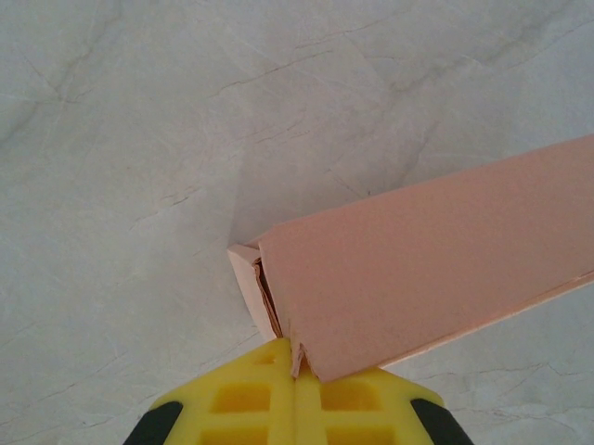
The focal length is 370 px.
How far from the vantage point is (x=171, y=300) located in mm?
183

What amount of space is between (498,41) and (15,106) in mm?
270

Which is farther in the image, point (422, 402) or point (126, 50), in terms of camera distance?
point (126, 50)

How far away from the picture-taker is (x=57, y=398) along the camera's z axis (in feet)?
0.565

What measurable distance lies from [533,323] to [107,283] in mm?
260

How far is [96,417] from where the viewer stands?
0.579 ft

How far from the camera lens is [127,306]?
0.585 feet

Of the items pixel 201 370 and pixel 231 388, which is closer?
pixel 231 388

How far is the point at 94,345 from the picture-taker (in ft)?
0.575

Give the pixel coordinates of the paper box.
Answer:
(426,260)

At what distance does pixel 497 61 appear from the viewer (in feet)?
0.740

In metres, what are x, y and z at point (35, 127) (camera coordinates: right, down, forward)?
(-0.118, -0.044, 0.166)

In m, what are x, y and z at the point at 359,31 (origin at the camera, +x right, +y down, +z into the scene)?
(0.038, -0.108, 0.203)

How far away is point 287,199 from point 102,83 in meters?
0.106

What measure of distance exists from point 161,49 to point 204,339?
5.81 inches

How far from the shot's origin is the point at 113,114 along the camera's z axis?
0.570 ft

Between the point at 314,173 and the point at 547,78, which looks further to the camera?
the point at 547,78

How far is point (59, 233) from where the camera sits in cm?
17.0
